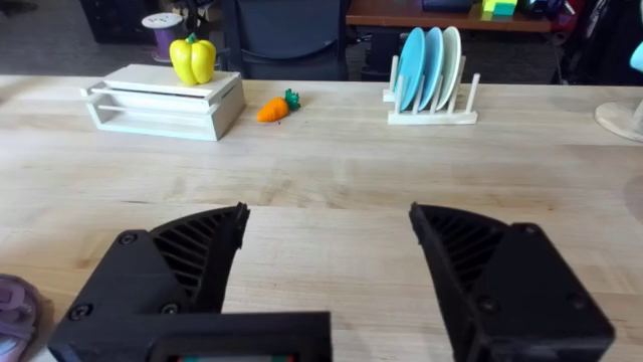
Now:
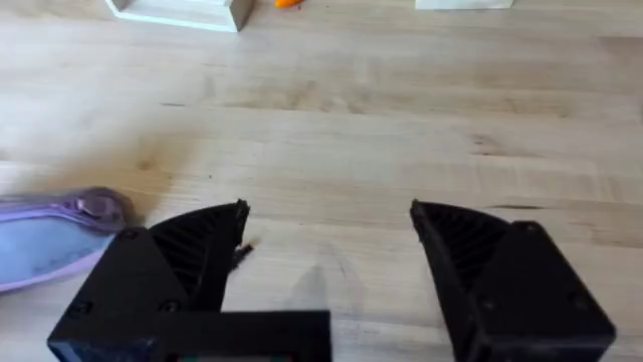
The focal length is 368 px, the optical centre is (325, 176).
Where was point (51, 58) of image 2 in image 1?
[17, 162]
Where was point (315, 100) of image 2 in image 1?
[292, 197]
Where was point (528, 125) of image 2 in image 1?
[518, 217]
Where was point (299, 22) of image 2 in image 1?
[278, 134]
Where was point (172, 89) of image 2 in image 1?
[138, 187]
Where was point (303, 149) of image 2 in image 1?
[277, 243]
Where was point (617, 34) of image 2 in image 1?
[578, 142]
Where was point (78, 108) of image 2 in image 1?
[29, 206]
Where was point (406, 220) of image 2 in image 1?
[400, 321]
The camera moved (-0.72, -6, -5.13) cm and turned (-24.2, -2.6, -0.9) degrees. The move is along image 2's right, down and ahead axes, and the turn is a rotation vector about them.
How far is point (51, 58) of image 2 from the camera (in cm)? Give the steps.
Match in image 1: (17, 162)
Lens distortion: small
Without the rotation = (17, 162) rotated by (24.2, 2.6, 0.9) degrees = (13, -8)
Shift in y = -8 - 58 = -66 px
Pixels from centre = -8 - 176 = -184 px
Depth = (focal length * move down - pixels from centre * move ahead) / shift = (368 * (-6) - (-184) * (-5.13)) / (-66) = (-2208 - 943.92) / (-66) = -3151.92 / (-66) = 47.8 cm
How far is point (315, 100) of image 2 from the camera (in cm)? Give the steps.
Match in image 1: (292, 197)
Lens distortion: small
Without the rotation = (292, 197) rotated by (24.2, 2.6, 0.9) degrees = (308, 35)
Shift in y = 35 - 100 = -65 px
Pixels from centre = 35 - 176 = -141 px
Depth = (focal length * move down - pixels from centre * move ahead) / shift = (368 * (-6) - (-141) * (-5.13)) / (-65) = (-2208 - 723.33) / (-65) = -2931.33 / (-65) = 45.1 cm
